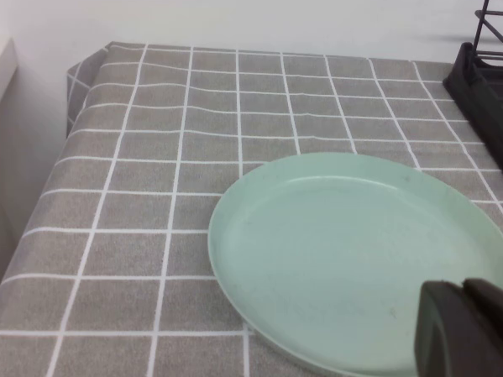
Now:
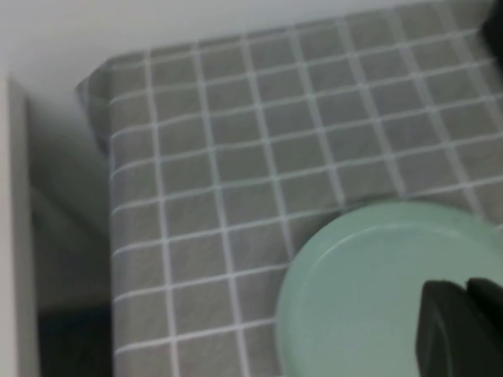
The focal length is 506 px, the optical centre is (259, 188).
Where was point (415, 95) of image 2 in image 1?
[382, 109]
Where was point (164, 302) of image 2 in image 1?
[94, 202]
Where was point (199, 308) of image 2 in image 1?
[132, 211]
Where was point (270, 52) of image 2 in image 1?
[259, 62]
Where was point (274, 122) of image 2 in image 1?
[249, 103]
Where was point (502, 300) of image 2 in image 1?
on the gripper
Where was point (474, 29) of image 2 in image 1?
[436, 81]
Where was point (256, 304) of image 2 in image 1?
[193, 217]
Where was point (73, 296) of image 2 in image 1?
out of view
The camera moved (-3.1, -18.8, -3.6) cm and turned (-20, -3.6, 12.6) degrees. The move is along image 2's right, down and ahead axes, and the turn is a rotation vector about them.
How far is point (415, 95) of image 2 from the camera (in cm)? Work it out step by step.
Match in image 1: (382, 109)
Lens distortion: small
Without the rotation = (382, 109) rotated by (20, 3.6, -12.6) degrees = (391, -128)
Shift in y = -128 - 95 = -223 px
Pixels from centre = -128 - 188 = -316 px
Depth = (focal length * move down - pixels from centre * move ahead) / shift = (506 * (-18.8) - (-316) * (-3.6)) / (-223) = (-9512.8 - 1137.6) / (-223) = -10650.4 / (-223) = 47.8 cm
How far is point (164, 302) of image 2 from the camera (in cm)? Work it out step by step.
Match in image 1: (94, 202)
Lens distortion: small
Without the rotation = (94, 202) rotated by (20, 3.6, -12.6) degrees = (110, 57)
Shift in y = 57 - 302 = -245 px
Pixels from centre = 57 - 188 = -131 px
Depth = (focal length * move down - pixels from centre * move ahead) / shift = (506 * (-18.8) - (-131) * (-3.6)) / (-245) = (-9512.8 - 471.6) / (-245) = -9984.4 / (-245) = 40.8 cm
